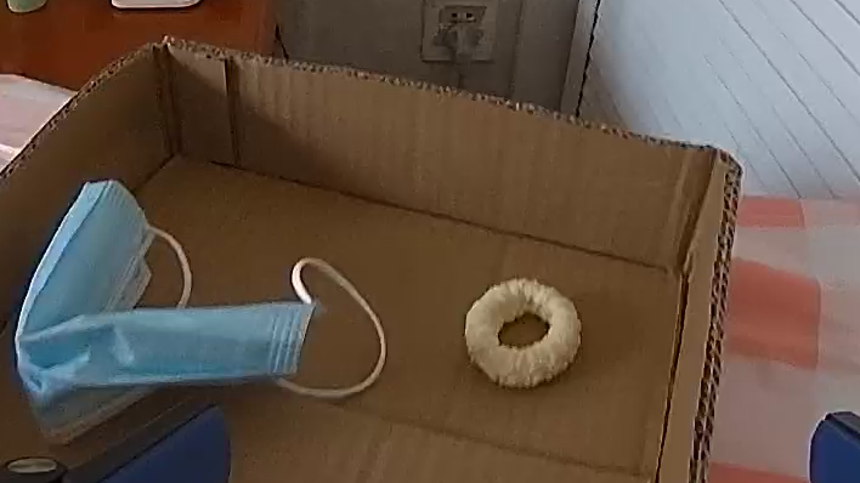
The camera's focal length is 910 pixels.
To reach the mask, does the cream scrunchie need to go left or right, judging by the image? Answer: left
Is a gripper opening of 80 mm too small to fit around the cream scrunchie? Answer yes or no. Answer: no
